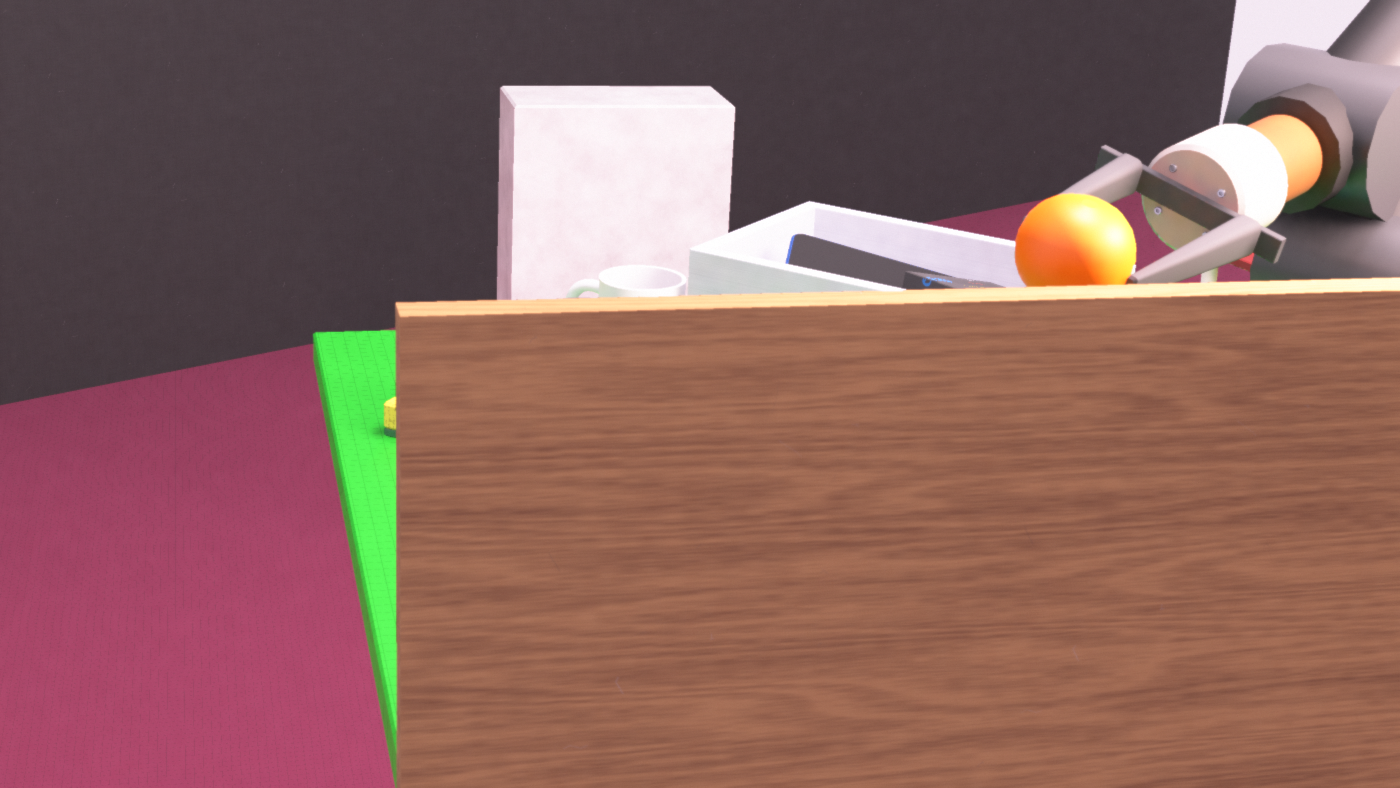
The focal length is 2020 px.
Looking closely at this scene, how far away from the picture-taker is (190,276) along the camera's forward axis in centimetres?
433.9

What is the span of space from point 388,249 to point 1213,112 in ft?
10.534

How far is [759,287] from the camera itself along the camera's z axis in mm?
1585

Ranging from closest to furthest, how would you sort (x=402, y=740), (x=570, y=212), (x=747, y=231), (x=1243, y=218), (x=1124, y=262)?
(x=402, y=740) < (x=1124, y=262) < (x=1243, y=218) < (x=747, y=231) < (x=570, y=212)

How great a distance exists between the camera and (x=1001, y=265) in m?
1.677

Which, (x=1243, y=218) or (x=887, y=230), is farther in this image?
(x=887, y=230)

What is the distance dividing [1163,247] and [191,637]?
3.411 m

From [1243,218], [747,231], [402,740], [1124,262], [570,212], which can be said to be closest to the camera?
[402,740]

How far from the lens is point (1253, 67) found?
1.330m

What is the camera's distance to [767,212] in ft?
17.851

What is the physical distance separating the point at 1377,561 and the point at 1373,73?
380 millimetres

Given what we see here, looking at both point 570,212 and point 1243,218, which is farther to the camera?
point 570,212

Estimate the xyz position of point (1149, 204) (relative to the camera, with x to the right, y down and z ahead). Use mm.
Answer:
(272, -115, 1223)

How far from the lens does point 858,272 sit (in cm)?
163.7

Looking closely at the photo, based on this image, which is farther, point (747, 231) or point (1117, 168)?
point (747, 231)

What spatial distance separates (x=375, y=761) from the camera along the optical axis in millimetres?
2886

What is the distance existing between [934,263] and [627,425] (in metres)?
0.829

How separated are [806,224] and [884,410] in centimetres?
81.1

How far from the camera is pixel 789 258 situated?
5.343 feet

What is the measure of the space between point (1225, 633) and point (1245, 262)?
68.8 cm

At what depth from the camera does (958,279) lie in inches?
63.70

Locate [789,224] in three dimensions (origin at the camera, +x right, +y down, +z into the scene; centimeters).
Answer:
(7.6, -14.4, 172.1)

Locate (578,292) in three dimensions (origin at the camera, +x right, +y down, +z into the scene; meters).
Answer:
(-0.101, -0.084, 1.677)
